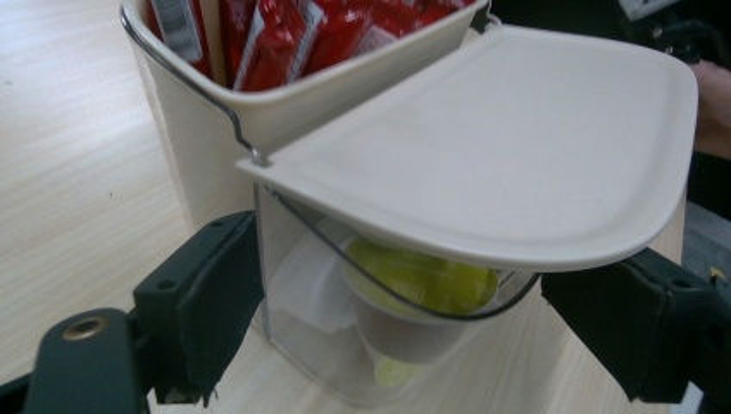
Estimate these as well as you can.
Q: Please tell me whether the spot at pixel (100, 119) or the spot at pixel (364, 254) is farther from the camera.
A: The spot at pixel (100, 119).
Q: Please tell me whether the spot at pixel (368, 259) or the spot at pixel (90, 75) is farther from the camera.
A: The spot at pixel (90, 75).
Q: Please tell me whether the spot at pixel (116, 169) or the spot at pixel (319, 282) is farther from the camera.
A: The spot at pixel (116, 169).
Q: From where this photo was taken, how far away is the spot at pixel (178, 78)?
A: Around 3.8 inches.
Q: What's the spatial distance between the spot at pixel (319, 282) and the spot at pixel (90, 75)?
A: Around 11.1 inches.
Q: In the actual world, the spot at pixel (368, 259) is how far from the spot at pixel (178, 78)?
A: Around 3.1 inches.
